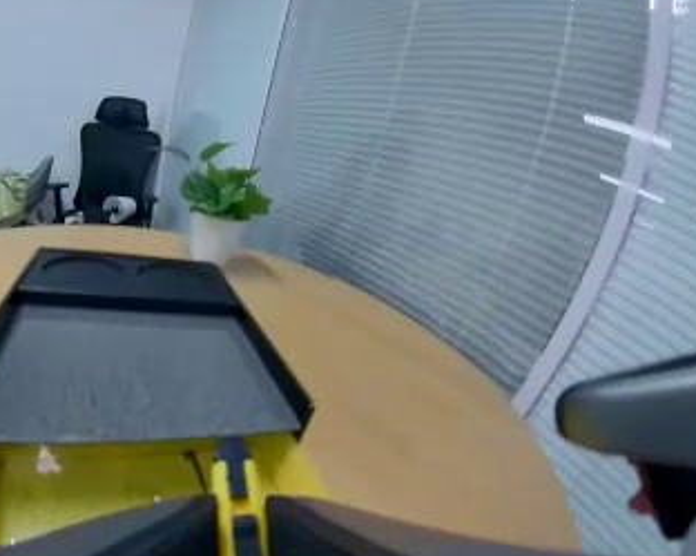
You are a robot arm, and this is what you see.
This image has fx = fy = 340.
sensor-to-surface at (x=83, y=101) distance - 158.8 cm
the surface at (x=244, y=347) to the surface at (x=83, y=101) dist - 234.0 cm
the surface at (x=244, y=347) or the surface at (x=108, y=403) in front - The surface at (x=108, y=403)
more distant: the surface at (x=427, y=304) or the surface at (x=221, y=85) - The surface at (x=221, y=85)
